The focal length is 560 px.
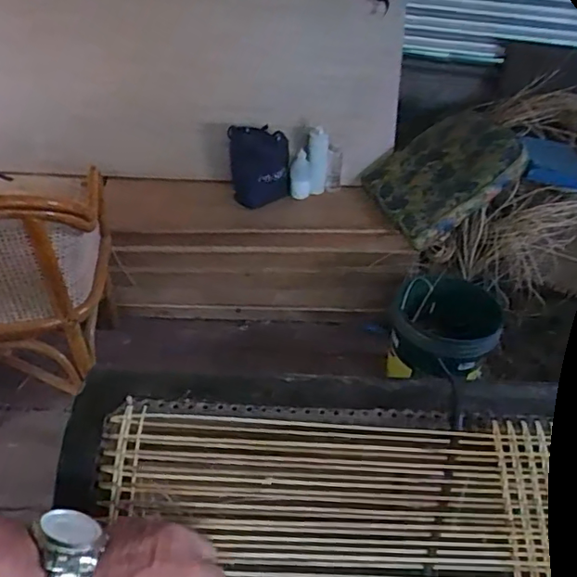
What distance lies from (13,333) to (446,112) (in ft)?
5.174

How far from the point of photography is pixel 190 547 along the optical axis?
1.187ft

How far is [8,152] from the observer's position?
1.967 meters

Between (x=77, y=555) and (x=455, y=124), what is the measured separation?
67.64 inches

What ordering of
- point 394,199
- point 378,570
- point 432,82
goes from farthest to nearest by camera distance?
point 432,82 → point 394,199 → point 378,570

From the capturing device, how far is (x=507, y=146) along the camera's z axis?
1.602 meters

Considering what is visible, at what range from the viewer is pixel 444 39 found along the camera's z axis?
1958 millimetres

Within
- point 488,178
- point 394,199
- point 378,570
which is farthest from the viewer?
point 394,199

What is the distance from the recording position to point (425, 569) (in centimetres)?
43.6

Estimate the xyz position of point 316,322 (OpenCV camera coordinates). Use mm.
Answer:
(94, 113, 1863)

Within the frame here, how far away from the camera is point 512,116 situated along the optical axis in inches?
72.20

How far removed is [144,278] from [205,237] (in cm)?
24.1

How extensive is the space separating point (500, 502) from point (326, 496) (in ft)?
0.471

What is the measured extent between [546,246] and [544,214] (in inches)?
3.71

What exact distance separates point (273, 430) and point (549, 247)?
1.447 m

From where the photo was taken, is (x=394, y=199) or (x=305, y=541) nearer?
(x=305, y=541)

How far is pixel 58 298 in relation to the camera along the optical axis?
4.102ft

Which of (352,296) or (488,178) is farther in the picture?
(352,296)

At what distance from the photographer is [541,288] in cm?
169.3

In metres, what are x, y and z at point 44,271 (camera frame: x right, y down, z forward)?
(-0.516, -0.036, 1.184)

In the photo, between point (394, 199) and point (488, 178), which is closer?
point (488, 178)

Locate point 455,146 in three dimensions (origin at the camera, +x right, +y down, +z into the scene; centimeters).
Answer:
(51.7, -44.0, 172.6)

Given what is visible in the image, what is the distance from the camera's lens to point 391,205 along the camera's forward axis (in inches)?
68.63
